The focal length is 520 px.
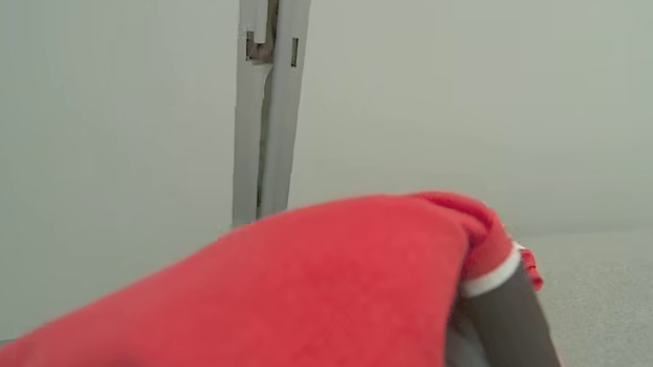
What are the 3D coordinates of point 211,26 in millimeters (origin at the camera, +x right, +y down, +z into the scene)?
(-131, -183, 633)

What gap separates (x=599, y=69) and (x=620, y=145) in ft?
0.56

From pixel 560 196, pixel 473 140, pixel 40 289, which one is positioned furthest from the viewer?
pixel 560 196

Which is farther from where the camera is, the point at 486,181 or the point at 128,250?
the point at 486,181

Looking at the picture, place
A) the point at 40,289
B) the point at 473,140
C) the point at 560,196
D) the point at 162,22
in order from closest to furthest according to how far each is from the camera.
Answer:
the point at 162,22, the point at 40,289, the point at 473,140, the point at 560,196

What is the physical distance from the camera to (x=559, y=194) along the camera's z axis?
0.90 metres

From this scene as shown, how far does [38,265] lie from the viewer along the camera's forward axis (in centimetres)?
69.0

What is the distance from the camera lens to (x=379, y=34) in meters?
0.69

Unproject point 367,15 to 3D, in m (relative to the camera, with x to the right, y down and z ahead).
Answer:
(0.055, -0.216, 0.675)

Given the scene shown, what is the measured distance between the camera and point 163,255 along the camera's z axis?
2.402ft

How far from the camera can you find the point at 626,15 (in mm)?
780

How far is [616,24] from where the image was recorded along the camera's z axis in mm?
781

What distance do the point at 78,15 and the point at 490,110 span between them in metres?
0.56

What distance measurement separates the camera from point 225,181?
71.5cm

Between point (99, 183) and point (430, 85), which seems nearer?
point (99, 183)

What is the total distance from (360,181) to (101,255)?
0.36 metres

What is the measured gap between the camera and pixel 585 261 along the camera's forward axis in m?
0.51

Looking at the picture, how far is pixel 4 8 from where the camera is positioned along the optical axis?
570 mm

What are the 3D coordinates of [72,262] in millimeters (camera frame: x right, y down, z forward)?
(-327, 103, 700)

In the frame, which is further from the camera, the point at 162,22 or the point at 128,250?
the point at 128,250

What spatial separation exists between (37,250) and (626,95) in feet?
3.04

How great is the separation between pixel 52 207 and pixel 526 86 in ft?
2.23

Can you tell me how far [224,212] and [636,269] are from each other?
1.704 ft
